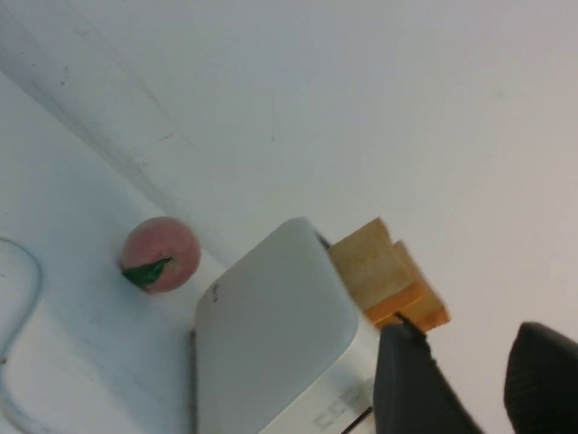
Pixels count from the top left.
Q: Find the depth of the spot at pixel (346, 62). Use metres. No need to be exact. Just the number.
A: 0.76
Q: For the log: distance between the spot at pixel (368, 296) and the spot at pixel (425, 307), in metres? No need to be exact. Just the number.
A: 0.05
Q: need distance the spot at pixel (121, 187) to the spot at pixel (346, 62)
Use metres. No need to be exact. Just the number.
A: 0.35
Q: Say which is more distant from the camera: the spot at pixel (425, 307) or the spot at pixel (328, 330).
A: spot at pixel (425, 307)
